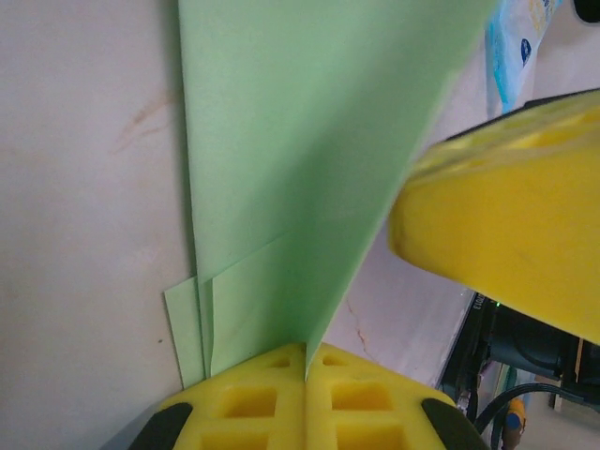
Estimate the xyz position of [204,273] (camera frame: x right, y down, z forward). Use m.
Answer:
(-0.018, 0.009, 0.069)

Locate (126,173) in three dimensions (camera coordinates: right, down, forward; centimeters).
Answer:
(-2.6, -0.8, 5.5)

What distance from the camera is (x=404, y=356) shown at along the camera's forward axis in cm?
18.3

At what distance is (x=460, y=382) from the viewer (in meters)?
0.296

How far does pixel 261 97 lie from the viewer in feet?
0.225

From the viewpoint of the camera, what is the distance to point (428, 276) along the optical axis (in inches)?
7.70

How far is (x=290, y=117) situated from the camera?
75 millimetres

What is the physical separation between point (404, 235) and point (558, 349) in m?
0.315

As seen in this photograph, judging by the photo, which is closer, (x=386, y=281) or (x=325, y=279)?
(x=325, y=279)

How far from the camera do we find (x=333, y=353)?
0.272ft

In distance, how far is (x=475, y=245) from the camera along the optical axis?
0.062m

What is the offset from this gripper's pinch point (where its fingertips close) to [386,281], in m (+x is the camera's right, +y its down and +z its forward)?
(0.033, -0.012, 0.053)

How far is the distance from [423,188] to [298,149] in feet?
0.090

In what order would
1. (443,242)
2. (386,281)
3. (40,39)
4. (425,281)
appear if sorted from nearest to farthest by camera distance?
(40,39), (443,242), (386,281), (425,281)

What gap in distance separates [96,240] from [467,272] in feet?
0.196

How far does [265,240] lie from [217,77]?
3.4cm

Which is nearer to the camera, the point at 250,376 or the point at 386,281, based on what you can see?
the point at 250,376

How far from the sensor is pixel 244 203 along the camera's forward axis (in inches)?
2.84

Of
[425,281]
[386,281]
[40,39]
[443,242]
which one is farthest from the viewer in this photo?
[425,281]

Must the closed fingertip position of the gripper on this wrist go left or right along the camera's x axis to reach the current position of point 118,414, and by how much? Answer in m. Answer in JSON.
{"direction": "left", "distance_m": 0.032}

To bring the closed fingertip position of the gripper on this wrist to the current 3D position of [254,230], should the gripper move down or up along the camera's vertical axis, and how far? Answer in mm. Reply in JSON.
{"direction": "up", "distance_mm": 34}

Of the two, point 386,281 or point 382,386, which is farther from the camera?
point 386,281

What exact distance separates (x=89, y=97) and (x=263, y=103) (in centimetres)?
3.0

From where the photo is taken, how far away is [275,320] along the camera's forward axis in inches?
3.39

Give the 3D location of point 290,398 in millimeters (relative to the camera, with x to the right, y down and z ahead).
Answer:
(-2, 31, 65)

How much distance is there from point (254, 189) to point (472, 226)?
0.133 feet

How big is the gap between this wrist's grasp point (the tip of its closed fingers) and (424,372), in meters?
0.157
